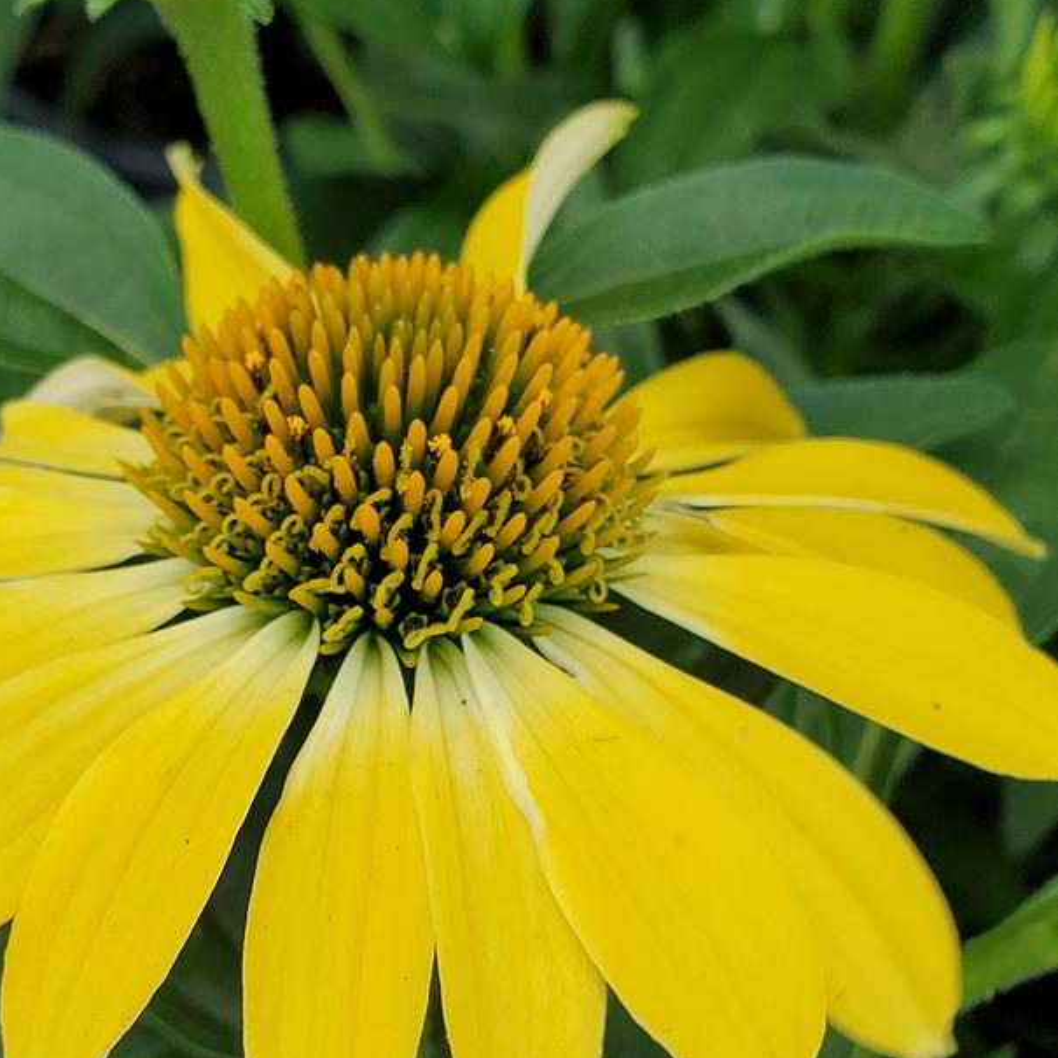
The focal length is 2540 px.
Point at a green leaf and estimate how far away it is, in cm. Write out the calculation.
Location: (737, 235)
Endpoints: (534, 273), (974, 214)
Span in the image = sqrt((974 - 534)**2 + (273 - 214)**2) = 444 px
Actual span ~ 3.8 cm
Depth = focal length * actual span / span in the image = 2540 * 3.8 / 444 = 21.7 cm
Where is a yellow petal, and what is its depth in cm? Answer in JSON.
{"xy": [499, 953], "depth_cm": 17.1}
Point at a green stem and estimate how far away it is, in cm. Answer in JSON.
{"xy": [236, 114], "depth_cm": 20.9}
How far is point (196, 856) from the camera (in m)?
0.175
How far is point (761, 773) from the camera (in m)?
0.181
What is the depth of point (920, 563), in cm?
20.6
